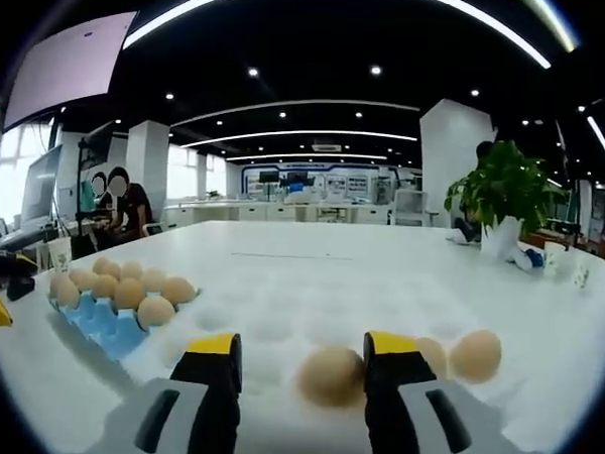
From where the picture was taken, the white dimpled tray located at (278, 314) is about 0.20 meters away.
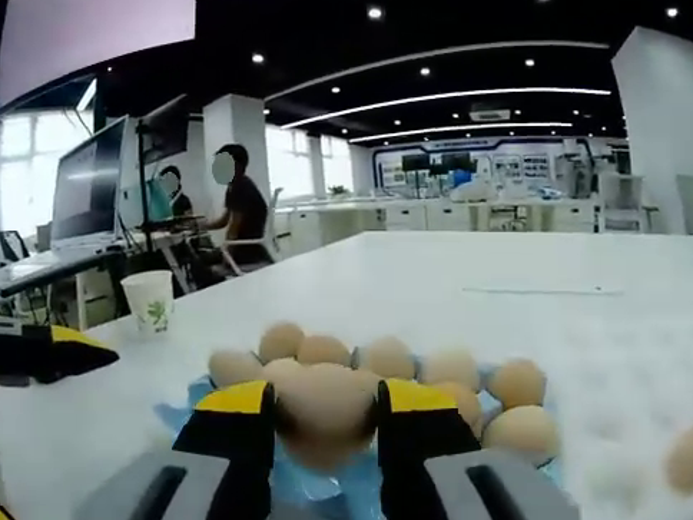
From where the picture was taken, the blue egg tray located at (335, 486) is about 0.12 meters away.
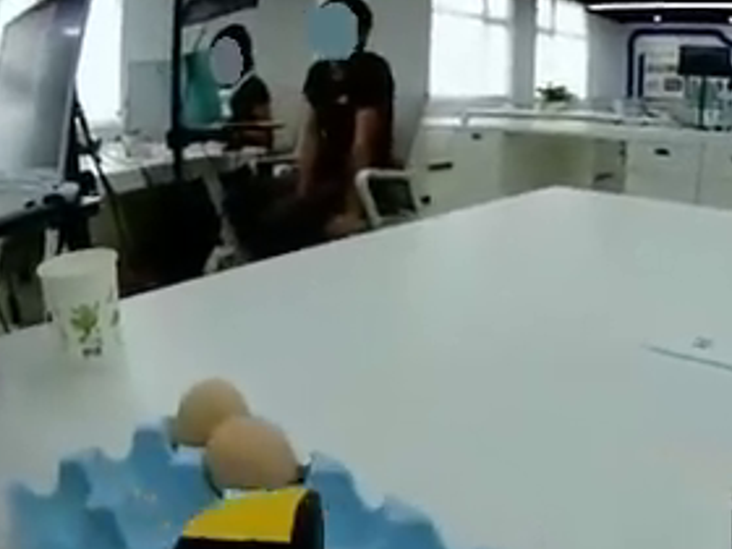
From where the picture was taken, the point at (160, 3) is about 4.18 meters away.
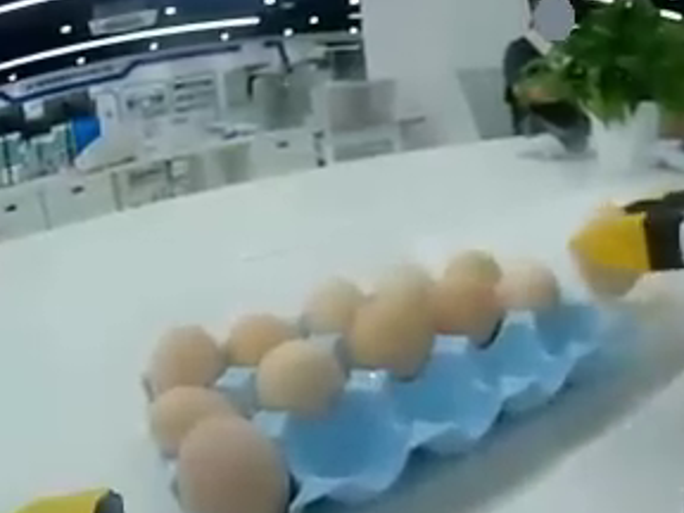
From where the picture was taken, the point at (36, 269) is about 0.66 meters away.
